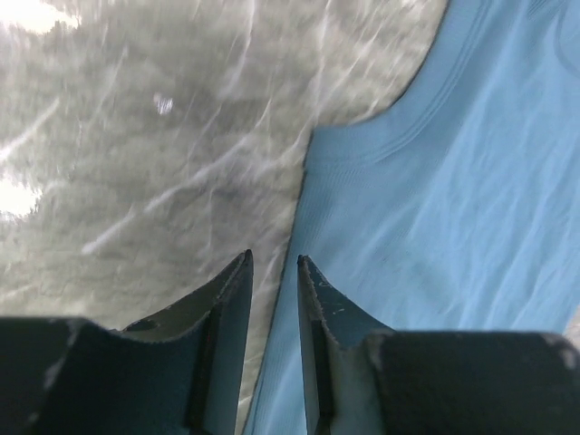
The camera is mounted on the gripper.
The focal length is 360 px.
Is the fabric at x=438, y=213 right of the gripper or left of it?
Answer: Right
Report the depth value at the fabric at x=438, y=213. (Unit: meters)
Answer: 0.220 metres
